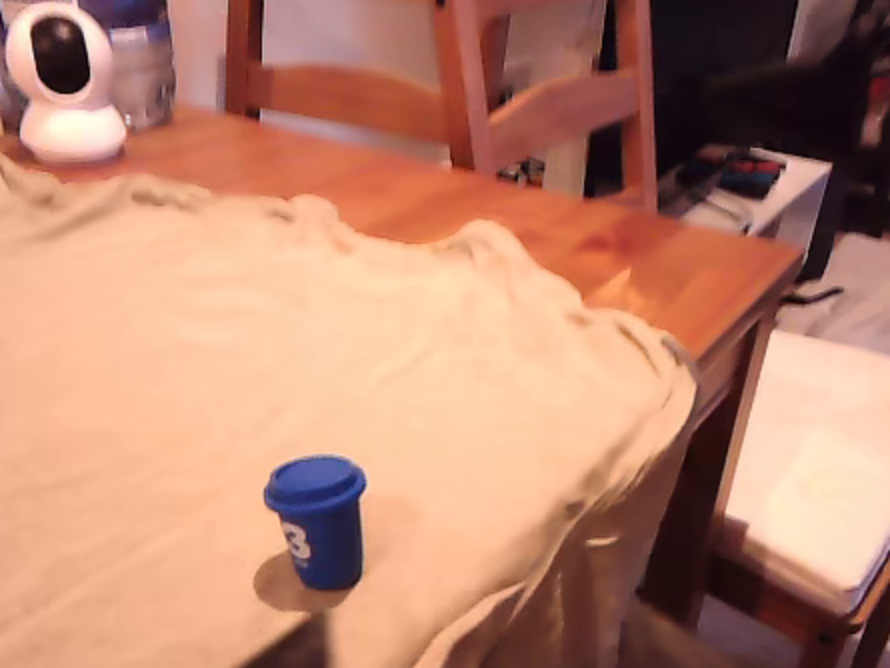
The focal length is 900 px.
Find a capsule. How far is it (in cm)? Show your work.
Location: (317, 521)
Endpoints: (316, 455), (316, 589)
Span in pixels = 589 − 455 = 134 px
Physical span ≈ 4.8 cm
Distance = focal length × physical span ÷ span in pixels = 900 × 4.8 ÷ 134 = 32.2 cm
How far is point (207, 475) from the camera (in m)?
0.39
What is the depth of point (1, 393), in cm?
43.1
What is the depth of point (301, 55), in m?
1.04
